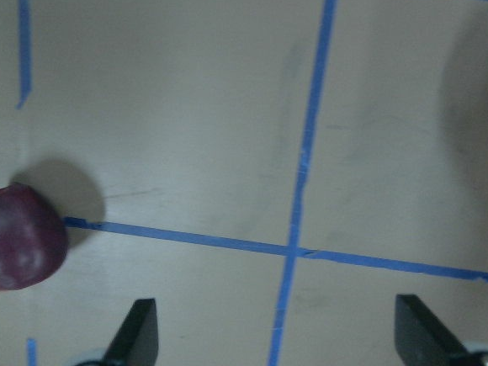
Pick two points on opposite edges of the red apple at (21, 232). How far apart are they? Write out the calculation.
Real size ≈ 8.2 cm
Endpoints: (21, 184), (21, 288)
Size in the image = 288 - 184 = 104 px
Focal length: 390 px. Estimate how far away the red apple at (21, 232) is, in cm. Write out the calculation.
Depth = focal length × real size / size in the image = 390 × 8.2 / 104 = 30.7 cm
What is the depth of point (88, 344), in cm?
39.2
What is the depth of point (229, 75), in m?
0.319
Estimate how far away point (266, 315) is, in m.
0.376
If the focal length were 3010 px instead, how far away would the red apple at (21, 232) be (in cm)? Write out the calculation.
Depth = focal length × real size / size in the image = 3010 × 8.2 / 104 = 237.3 cm
